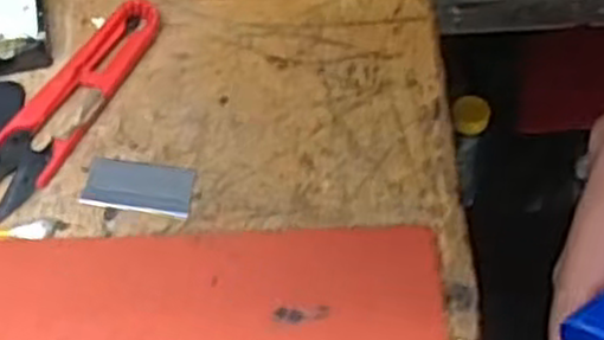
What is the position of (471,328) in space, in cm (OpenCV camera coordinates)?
(5.3, 5.0, 30.2)

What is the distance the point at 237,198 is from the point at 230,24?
0.07 m

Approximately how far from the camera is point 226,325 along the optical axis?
29.1 cm

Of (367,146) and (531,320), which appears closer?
(367,146)

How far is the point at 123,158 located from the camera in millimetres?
324

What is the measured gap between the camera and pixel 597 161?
299 millimetres

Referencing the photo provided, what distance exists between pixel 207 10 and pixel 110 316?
131 mm

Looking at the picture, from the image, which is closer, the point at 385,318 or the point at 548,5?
the point at 385,318

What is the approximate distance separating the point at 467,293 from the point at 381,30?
0.11 m

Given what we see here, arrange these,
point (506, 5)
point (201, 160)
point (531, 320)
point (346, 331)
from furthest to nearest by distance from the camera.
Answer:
1. point (506, 5)
2. point (531, 320)
3. point (201, 160)
4. point (346, 331)

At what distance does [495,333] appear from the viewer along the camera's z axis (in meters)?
0.48

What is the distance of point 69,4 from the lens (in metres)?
0.35

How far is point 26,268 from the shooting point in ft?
0.98

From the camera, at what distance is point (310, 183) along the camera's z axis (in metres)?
0.32

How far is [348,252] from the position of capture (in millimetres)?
306

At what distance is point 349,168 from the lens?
1.072 ft

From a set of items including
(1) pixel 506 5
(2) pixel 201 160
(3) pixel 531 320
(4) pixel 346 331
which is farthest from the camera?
(1) pixel 506 5

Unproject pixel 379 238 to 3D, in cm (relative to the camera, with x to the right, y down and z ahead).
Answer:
(2.5, 2.3, 31.0)

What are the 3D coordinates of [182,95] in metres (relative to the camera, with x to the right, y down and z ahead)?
(-0.044, -0.028, 0.338)

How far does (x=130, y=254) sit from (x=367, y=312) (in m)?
0.08

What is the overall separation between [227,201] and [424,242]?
0.07 m

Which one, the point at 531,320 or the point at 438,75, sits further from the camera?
the point at 531,320

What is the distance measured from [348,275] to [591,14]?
343mm
